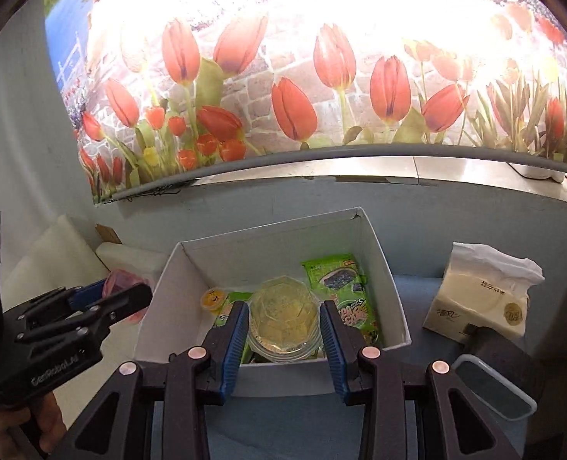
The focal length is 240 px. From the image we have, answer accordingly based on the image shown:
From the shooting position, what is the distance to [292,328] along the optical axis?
0.098 meters

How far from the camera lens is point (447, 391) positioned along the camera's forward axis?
0.048 metres

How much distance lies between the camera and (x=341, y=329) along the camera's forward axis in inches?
3.56

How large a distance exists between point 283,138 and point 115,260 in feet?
3.230

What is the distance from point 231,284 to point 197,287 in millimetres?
62

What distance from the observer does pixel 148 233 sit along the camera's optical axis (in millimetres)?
767

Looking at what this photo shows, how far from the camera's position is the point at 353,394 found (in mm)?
61

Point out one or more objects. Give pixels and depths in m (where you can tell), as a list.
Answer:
- tissue pack [483, 297]: 0.192 m
- yellow jelly cup [284, 316]
- blue tablecloth [294, 435]: 0.199 m

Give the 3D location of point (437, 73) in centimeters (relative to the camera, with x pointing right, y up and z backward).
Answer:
(20.5, 21.6, -21.7)

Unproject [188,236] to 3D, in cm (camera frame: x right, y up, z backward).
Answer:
(-28.4, -1.6, -67.2)

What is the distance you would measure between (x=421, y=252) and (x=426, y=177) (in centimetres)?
15.4

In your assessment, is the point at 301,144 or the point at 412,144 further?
the point at 301,144

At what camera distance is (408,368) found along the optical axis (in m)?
0.067

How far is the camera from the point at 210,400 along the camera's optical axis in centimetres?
6.0

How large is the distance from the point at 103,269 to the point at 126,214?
51.7cm

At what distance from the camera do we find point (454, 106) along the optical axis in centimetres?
23.7

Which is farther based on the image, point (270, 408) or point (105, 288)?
point (270, 408)

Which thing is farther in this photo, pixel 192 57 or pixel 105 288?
pixel 192 57
